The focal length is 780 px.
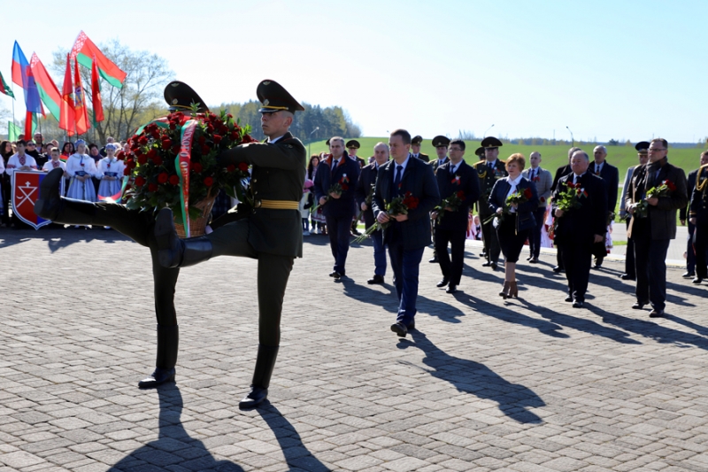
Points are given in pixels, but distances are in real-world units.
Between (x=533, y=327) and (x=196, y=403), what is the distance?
463 cm

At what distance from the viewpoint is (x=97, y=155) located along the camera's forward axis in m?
22.9

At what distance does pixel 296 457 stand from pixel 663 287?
22.3ft

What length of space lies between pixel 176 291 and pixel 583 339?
17.8 ft

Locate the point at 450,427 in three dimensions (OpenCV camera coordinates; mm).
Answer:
(648, 1277, 5211)

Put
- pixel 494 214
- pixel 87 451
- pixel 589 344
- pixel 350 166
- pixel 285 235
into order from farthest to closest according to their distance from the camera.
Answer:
pixel 350 166 > pixel 494 214 > pixel 589 344 > pixel 285 235 > pixel 87 451

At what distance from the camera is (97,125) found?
67.4 metres

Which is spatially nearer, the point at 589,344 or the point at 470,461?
the point at 470,461

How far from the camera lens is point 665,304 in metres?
10.5

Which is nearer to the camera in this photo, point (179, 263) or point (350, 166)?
point (179, 263)

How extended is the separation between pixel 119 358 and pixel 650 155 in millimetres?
7058

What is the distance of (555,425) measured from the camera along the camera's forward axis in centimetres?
531

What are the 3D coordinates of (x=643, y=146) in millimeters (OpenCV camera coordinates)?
(5567, -1717, 14977)

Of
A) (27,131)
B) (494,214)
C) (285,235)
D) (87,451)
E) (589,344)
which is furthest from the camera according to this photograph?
(27,131)

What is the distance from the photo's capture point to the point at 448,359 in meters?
7.27

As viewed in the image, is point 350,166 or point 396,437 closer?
point 396,437

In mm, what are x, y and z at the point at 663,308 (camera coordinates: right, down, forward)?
(3908, 917, 9852)

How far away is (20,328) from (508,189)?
656 cm

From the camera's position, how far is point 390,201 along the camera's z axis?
858cm

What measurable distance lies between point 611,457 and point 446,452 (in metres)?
0.99

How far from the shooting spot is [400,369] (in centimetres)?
679

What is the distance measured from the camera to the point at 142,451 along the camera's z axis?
459cm

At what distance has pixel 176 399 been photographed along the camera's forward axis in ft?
18.6
